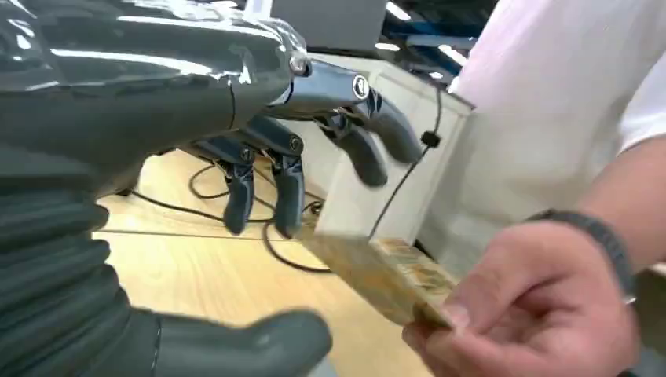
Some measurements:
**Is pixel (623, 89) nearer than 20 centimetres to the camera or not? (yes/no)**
no

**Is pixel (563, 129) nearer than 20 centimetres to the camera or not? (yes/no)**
no

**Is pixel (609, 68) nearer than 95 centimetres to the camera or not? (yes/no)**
yes

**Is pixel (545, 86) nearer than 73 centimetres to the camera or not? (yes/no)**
yes

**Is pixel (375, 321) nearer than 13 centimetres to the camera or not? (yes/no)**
no

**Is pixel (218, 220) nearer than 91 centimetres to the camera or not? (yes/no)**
yes

